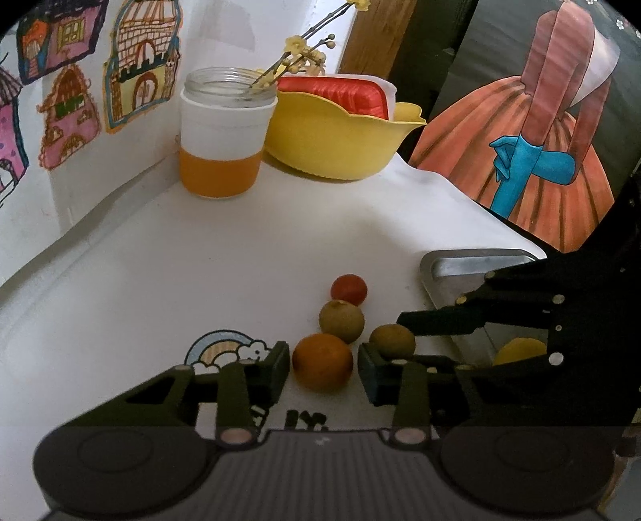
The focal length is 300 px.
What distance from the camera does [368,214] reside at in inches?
11.71

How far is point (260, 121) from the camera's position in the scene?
0.208 m

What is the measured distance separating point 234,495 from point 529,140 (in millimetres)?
770

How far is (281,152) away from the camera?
286 mm

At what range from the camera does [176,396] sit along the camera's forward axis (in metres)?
0.074

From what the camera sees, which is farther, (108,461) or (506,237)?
(506,237)

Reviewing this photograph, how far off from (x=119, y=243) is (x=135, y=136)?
0.081 meters

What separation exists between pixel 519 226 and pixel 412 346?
0.702 metres

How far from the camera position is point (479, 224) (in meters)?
0.372

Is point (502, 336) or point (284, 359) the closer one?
point (284, 359)

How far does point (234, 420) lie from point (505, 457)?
0.063 metres

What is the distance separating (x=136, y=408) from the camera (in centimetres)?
6.2

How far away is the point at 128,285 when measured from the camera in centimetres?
16.4

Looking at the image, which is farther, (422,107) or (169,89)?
(422,107)

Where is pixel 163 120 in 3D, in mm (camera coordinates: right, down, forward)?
(-130, -129, 192)

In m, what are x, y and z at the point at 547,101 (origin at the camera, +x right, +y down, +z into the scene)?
(0.506, -0.397, 0.430)

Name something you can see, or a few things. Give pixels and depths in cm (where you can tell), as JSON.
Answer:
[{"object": "yellow bowl", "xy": [341, 144], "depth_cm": 26.0}, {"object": "white tabletop", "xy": [248, 257], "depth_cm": 21.2}, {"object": "glass jar", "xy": [226, 136]}, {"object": "orange", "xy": [323, 362], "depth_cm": 14.8}, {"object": "small red tomato", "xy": [349, 289], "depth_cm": 19.3}, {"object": "metal tray", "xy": [445, 267], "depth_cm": 25.8}]

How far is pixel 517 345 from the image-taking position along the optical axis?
0.562 feet
